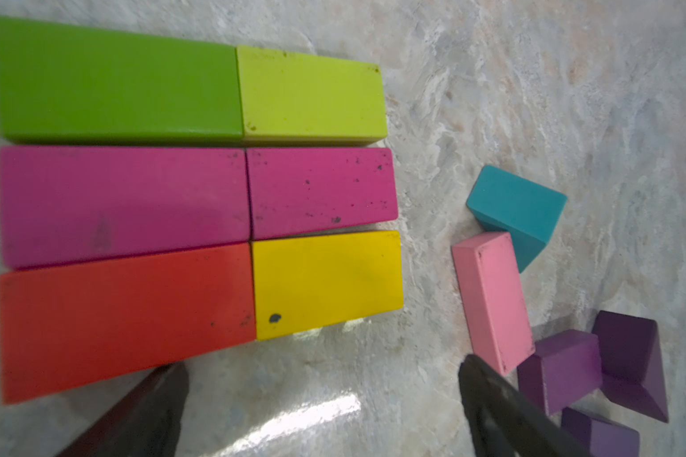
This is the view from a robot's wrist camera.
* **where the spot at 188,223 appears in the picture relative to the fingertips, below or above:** Above.
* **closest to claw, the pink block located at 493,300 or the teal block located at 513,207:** The pink block.
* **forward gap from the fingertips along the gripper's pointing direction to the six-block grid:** 2.0 cm.
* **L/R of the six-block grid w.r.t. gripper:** Left.
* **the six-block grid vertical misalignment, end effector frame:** Up by 5.0 cm.
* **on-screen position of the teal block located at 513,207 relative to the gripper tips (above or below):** Above.
